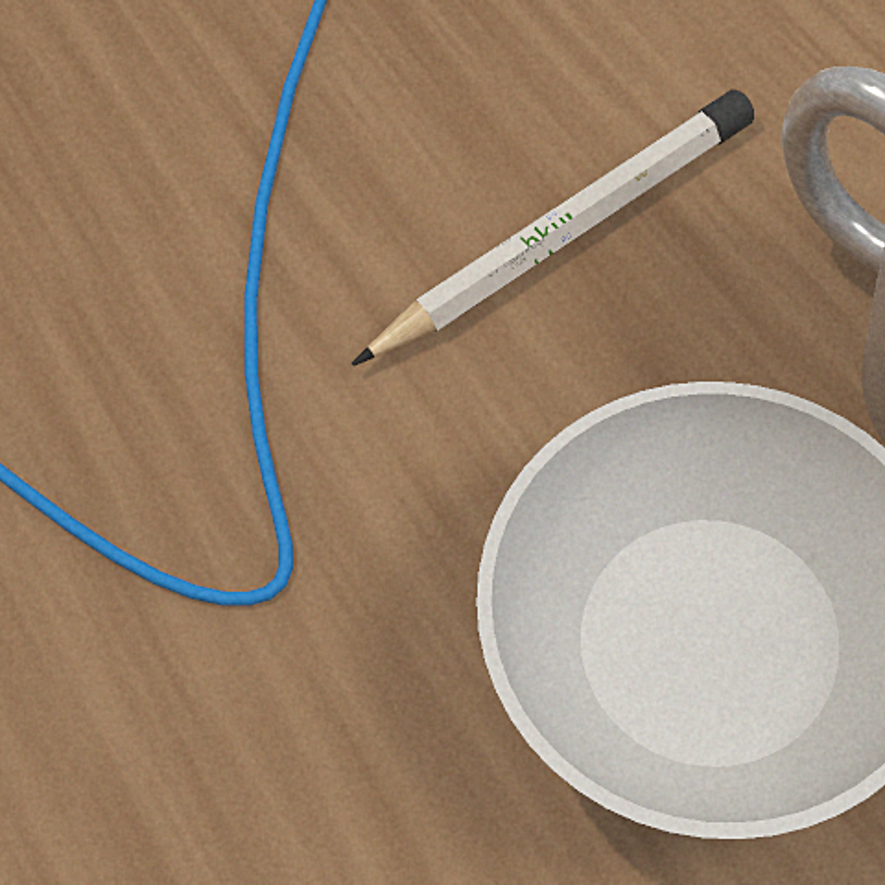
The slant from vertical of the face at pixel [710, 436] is 30°.
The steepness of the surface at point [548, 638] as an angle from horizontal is 53°.
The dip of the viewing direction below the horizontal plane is 62°.
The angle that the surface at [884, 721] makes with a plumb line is 30°.
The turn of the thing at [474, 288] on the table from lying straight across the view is 36°.
